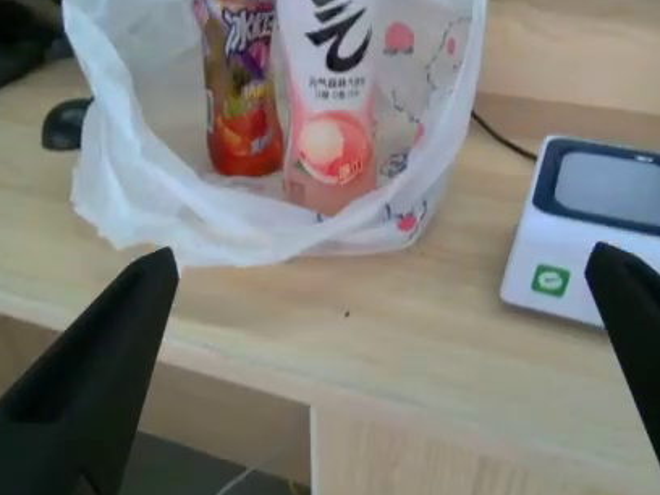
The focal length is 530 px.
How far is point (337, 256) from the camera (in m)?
0.373
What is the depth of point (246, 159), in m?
0.444
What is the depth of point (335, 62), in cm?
30.8
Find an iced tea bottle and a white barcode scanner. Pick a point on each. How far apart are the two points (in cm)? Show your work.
Iced tea bottle: pixel (236, 84), depth ≈ 41.0 cm
White barcode scanner: pixel (610, 228), depth ≈ 28.4 cm
Gap across the image ≈ 25.9 cm
Depth gap = 41.0 - 28.4 = 12.6 cm
Distance = sqrt(gap across the image^2 + depth gap^2) = sqrt(25.9^2 + 12.6^2) = 28.8 cm
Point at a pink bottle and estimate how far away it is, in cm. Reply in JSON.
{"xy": [337, 107], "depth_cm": 32.9}
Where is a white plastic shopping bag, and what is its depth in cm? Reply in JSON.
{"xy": [156, 188], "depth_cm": 32.8}
